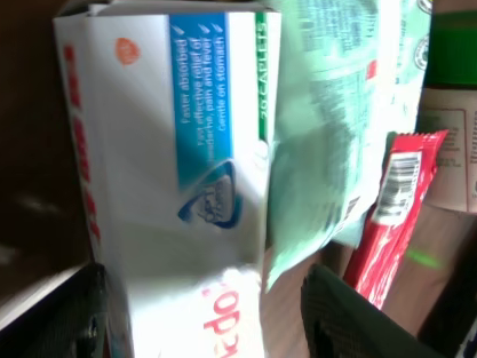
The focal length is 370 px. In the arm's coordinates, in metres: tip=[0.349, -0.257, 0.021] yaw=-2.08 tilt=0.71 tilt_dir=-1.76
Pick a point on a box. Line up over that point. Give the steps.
Box: at (168, 61)
Going straight down, the gripper lands at: (196, 284)
Gap right in the picture ≈ -0.012 m
Gap up in the picture ≈ 0.055 m
Picture right, in the arm's axes = (cos(yaw), sin(yaw)) = (cos(-2.08), sin(-2.08)) = (-0.487, -0.873)
Picture up, in the arm's axes = (-sin(yaw), cos(yaw)) = (0.873, -0.487)
Move = gap right × picture right + gap up × picture up = -0.012 × (-0.487, -0.873) + 0.055 × (0.873, -0.487) = (0.054, -0.016) m
Target = tip + move = (0.349, -0.257) + (0.054, -0.016) = (0.403, -0.273) m
Distance to move = √(0.054² + (-0.016)²) = 0.056 m
Lined up before moving (within 0.02 m)? 0.056 ≥ 0.02, so no
